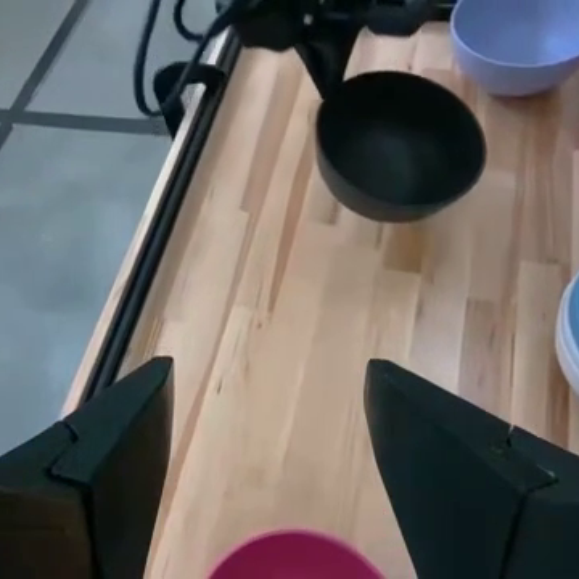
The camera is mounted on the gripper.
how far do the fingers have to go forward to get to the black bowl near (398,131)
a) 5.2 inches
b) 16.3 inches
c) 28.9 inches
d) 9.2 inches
b) 16.3 inches
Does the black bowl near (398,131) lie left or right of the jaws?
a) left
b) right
b) right
